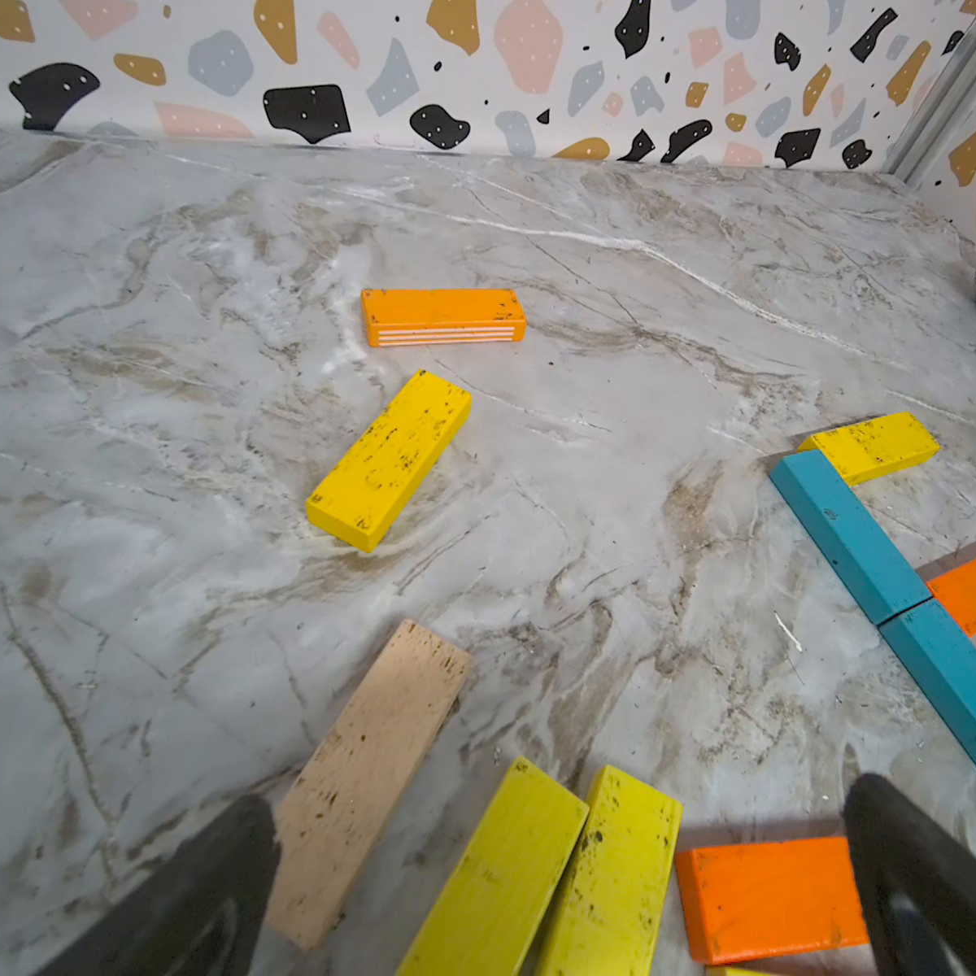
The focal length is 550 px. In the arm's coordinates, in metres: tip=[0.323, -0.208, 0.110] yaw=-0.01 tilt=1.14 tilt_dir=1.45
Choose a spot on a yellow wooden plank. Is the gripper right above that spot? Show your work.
Yellow wooden plank: at (476, 933)
Spot straight below the gripper: (473, 877)
Gap right in the image ≈ 0.002 m
Gap up in the image ≈ -0.013 m
Image right, in the arm's axes = (cos(yaw), sin(yaw)) = (cos(-0.01), sin(-0.01)) = (1.000, -0.010)
Image up, in the arm's axes = (-sin(yaw), cos(yaw)) = (0.010, 1.000)
Move = gap right * image right + gap up * image up = 0.002 * (1.000, -0.010) + (-0.013) * (0.010, 1.000) = (0.002, -0.013) m
Target = tip + move = (0.323, -0.208) + (0.002, -0.013) = (0.325, -0.221) m
Length of the move = sqrt(0.002^2 + (-0.013)^2) = 0.013 m
Lined up (within 0.02 m)? 0.013 < 0.02, so yes
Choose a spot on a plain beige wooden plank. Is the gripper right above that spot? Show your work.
Plain beige wooden plank: at (346, 795)
Spot straight below the gripper: (473, 877)
Gap right in the image ≈ -0.040 m
Gap up in the image ≈ 0.019 m
Image right, in the arm's axes = (cos(yaw), sin(yaw)) = (cos(-0.01), sin(-0.01)) = (1.000, -0.010)
Image up, in the arm's axes = (-sin(yaw), cos(yaw)) = (0.010, 1.000)
Move = gap right * image right + gap up * image up = -0.040 * (1.000, -0.010) + 0.019 * (0.010, 1.000) = (-0.040, 0.019) m
Target = tip + move = (0.323, -0.208) + (-0.040, 0.019) = (0.283, -0.189) m
Length of the move = sqrt((-0.040)^2 + 0.019^2) = 0.044 m
Lined up (within 0.02 m)? 0.044 >= 0.02, so no
